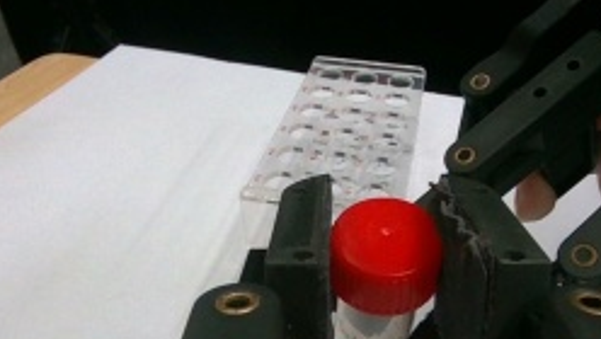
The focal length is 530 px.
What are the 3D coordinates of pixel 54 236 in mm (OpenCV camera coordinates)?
(-156, 43, 344)

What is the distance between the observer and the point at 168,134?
17.24 inches

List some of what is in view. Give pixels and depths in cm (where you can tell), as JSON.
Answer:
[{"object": "red cap", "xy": [384, 253], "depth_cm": 9.8}, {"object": "clear rack", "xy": [347, 124]}]

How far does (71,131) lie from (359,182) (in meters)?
0.278

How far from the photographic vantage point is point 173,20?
3.986 feet

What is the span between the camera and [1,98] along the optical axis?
531 millimetres

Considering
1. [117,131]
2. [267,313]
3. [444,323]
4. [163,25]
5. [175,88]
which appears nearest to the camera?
[267,313]

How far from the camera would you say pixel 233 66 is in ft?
1.743

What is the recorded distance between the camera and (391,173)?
28.1cm

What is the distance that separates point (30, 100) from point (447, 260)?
51.9 centimetres

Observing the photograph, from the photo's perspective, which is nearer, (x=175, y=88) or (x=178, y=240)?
(x=178, y=240)

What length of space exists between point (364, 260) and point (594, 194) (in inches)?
13.00

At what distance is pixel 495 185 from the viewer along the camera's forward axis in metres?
0.135

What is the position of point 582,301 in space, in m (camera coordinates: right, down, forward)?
(0.038, 0.018, 0.068)

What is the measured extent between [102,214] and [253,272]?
0.301 meters

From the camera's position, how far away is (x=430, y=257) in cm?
9.9

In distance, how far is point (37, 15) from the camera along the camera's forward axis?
137.0 cm

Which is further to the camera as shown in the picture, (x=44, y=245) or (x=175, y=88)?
(x=175, y=88)
